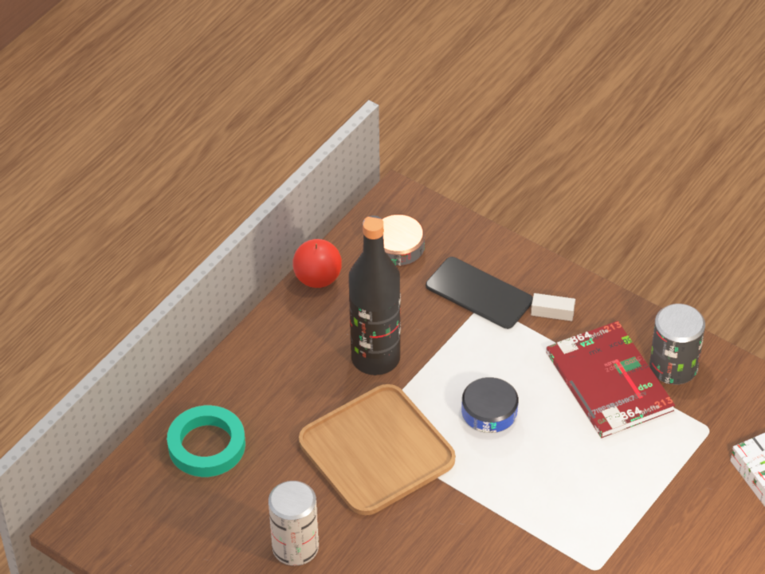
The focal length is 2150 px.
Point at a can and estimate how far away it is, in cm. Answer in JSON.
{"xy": [489, 404], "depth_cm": 319.0}
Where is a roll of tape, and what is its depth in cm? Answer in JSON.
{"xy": [213, 461], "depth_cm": 314.2}
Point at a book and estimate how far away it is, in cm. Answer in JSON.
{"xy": [610, 379], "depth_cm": 324.6}
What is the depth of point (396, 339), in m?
3.237
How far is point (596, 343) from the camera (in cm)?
329.3
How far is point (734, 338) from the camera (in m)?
4.146
